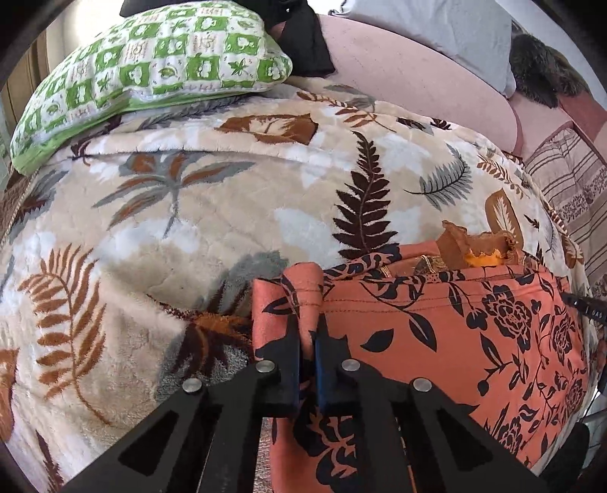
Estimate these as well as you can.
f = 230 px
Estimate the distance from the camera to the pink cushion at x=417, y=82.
About 0.346 meters.
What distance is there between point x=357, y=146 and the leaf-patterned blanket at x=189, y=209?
About 0.220 meters.
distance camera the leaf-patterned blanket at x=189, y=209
About 0.184 meters.
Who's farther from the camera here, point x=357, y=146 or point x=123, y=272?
Point x=357, y=146.
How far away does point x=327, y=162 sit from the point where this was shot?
About 0.243 meters.
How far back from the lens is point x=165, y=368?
About 0.116 meters.
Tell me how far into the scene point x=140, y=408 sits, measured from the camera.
About 0.096 meters.
